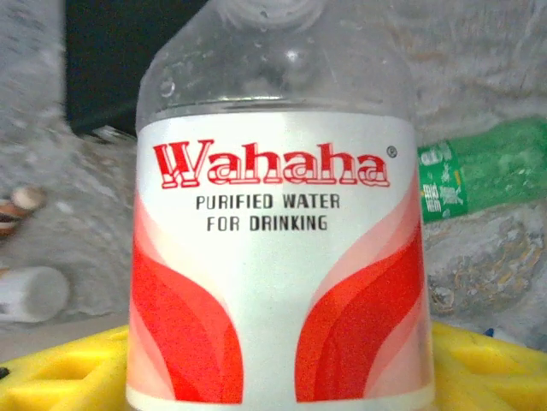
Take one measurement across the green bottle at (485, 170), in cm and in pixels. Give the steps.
True span ≈ 5.3 cm
Endpoints: (478, 134), (492, 206)
Span in the image = sqrt((492 - 478)^2 + (206 - 134)^2) = 73 px
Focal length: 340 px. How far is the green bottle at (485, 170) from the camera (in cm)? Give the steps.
Distance = focal length * true span / span in the image = 340 * 5.3 / 73 = 24.7 cm
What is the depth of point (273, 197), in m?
0.06
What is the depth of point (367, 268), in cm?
5.9
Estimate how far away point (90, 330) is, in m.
0.42
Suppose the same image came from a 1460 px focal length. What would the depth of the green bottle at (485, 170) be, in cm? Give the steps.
Distance = focal length * true span / span in the image = 1460 * 5.3 / 73 = 106.0 cm
